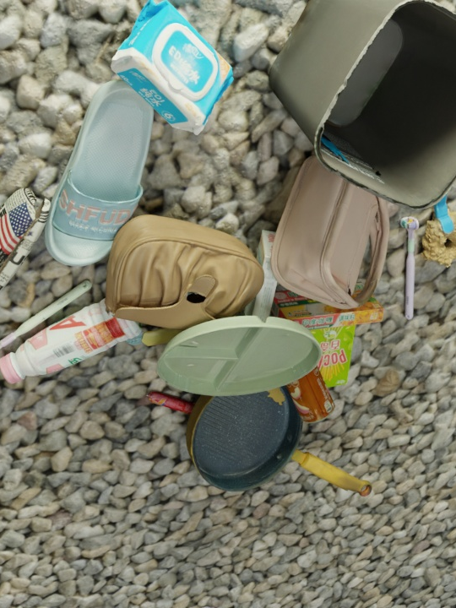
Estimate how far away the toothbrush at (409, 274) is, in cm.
120.5
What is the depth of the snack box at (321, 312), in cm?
115.6
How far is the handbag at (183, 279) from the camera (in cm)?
100.6
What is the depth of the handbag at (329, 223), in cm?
107.2
